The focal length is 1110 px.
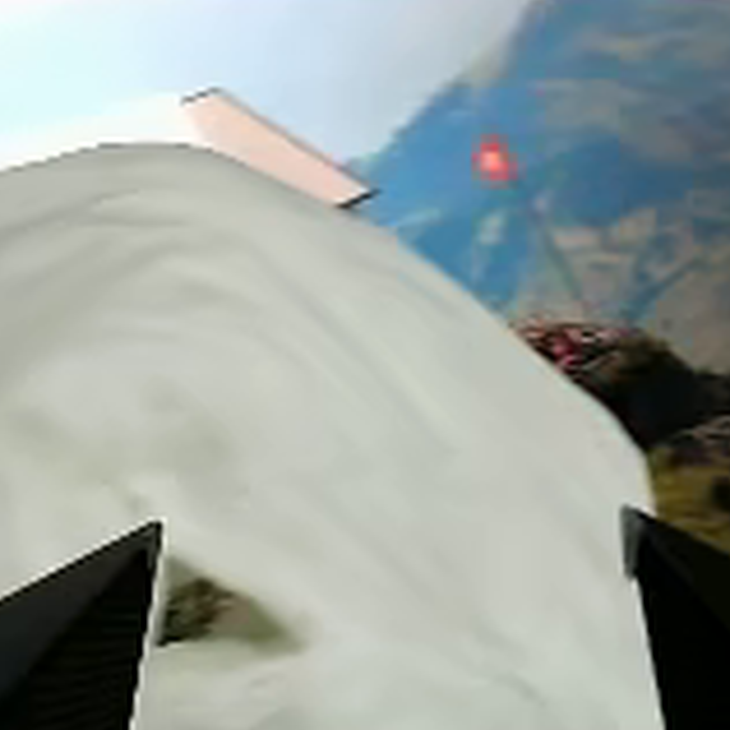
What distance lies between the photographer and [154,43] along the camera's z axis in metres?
0.471

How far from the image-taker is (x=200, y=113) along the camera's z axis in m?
0.471

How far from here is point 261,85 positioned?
48.9cm

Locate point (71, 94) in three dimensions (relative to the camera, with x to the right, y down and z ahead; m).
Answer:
(-0.118, -0.109, 0.451)

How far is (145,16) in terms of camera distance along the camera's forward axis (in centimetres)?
47.2

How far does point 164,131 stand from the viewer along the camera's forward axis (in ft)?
1.515

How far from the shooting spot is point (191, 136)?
0.465 m

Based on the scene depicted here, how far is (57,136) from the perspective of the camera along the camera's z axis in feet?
1.447

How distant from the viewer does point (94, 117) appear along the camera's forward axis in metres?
0.452

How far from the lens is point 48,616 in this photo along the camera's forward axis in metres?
0.090
